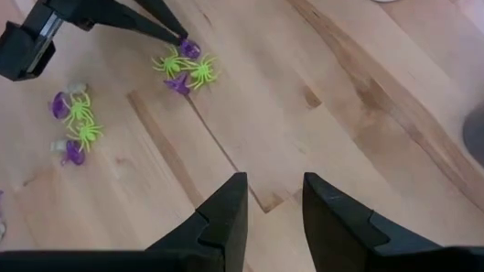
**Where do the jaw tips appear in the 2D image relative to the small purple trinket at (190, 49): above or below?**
below

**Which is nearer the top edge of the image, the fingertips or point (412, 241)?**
the fingertips

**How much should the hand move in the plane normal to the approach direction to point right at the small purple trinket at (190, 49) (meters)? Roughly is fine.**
left by 0.07 and up by 0.04

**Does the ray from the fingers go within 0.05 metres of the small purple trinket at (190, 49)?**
no

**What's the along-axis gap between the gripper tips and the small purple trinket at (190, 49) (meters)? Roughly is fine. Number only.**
0.17

